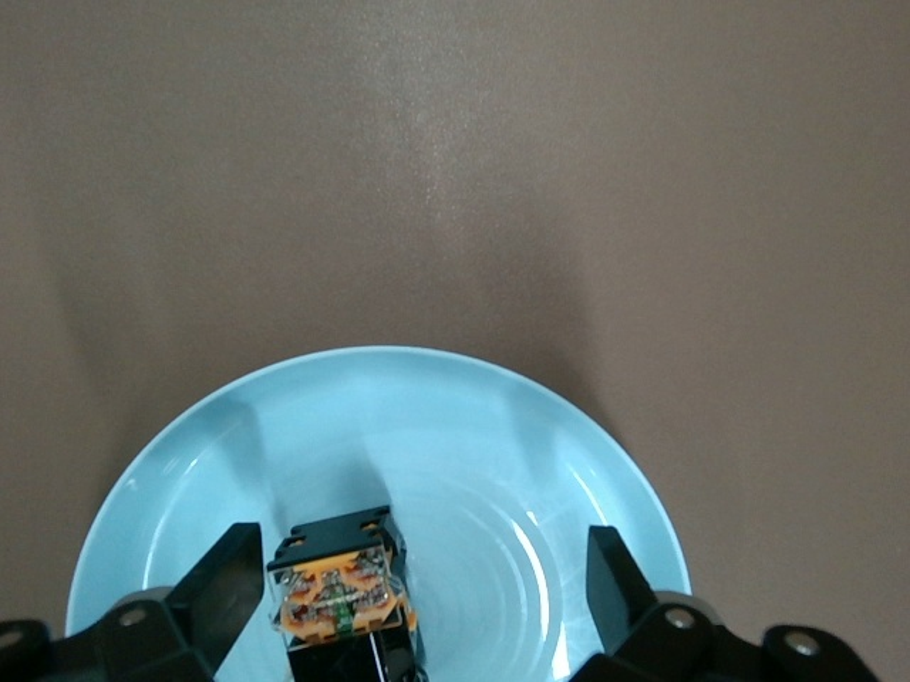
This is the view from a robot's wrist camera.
Please say distance from gripper finger tip until the blue plate @ (494,472). Answer in mm. Tell me briefly. Answer: I estimate 33 millimeters.
